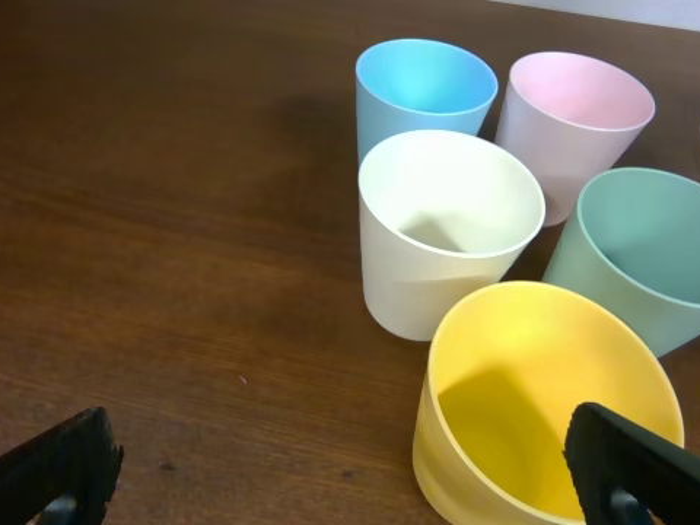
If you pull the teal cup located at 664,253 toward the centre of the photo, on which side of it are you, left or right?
left
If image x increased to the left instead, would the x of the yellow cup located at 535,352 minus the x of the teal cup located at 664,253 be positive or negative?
positive
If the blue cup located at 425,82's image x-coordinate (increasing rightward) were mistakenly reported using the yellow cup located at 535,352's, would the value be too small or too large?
too large
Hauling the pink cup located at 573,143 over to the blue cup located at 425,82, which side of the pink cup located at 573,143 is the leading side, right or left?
left
